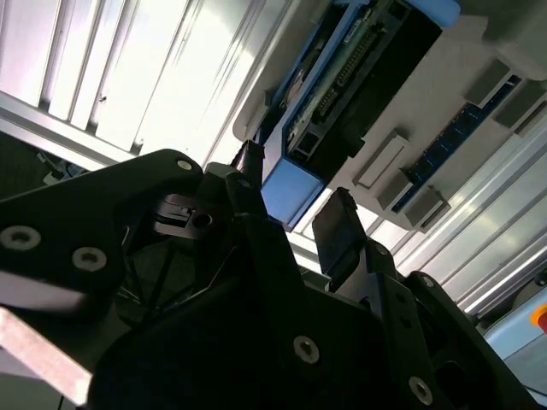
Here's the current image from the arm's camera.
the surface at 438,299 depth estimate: 112 mm
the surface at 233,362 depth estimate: 66 mm
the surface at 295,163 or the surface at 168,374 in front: the surface at 168,374
